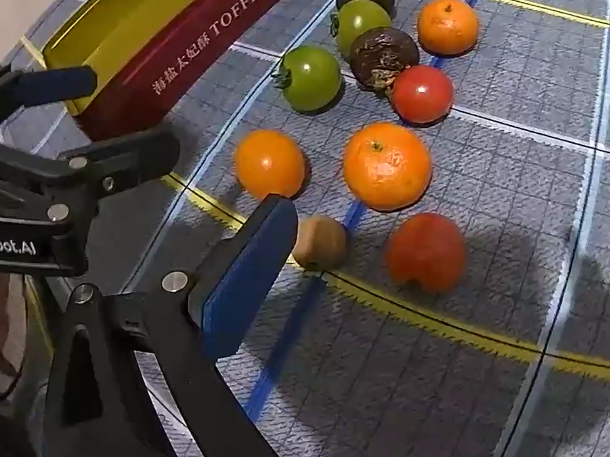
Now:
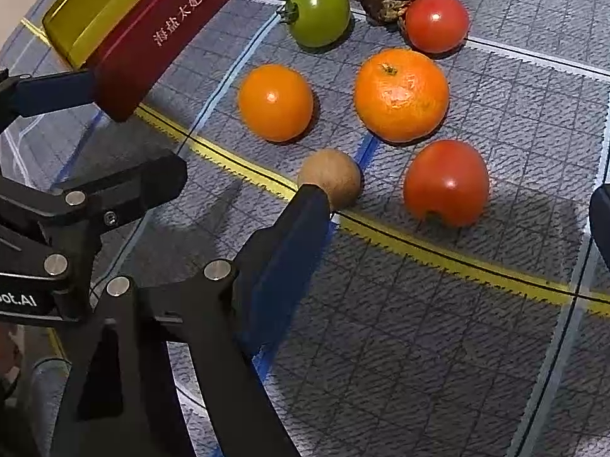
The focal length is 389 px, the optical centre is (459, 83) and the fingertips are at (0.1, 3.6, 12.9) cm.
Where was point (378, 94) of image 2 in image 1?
[365, 169]
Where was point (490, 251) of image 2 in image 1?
[465, 313]
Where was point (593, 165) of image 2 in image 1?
[566, 234]
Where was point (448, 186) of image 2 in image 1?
[428, 254]
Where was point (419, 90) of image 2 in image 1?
[403, 166]
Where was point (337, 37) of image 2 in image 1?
[328, 101]
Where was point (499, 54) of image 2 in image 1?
[481, 124]
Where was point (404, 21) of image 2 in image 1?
[391, 91]
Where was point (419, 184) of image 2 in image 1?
[401, 250]
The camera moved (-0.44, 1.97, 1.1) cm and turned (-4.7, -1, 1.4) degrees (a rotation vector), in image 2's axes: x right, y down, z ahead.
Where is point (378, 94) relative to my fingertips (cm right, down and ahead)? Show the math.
Same point in image 1: (365, 169)
Lens distortion: too large to triangulate
Depth ≈ 15.1 cm
Right of the camera = (x - centre x) × depth / focal length = (378 - 459) × 15.1 / 389 = -3.1 cm
Down from the camera = (y - centre y) × depth / focal length = (94 - 83) × 15.1 / 389 = 0.4 cm
Offset = (right, down, depth) - fingertips = (-3.1, 0.4, 15.1) - (0.1, 3.6, 12.9) = (-3.2, -3.2, 2.2) cm
Between the fingers? no
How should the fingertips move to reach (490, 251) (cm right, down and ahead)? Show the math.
Same point in image 1: (465, 313)
Lens distortion: too large to triangulate
Depth ≈ 14.0 cm
Right of the camera ≈ 1.2 cm
Down from the camera ≈ 6.5 cm
Offset = (right, down, depth) - fingertips = (1.2, 6.5, 14.0) - (0.1, 3.6, 12.9) = (1.1, 2.9, 1.1) cm
Between the fingers? no
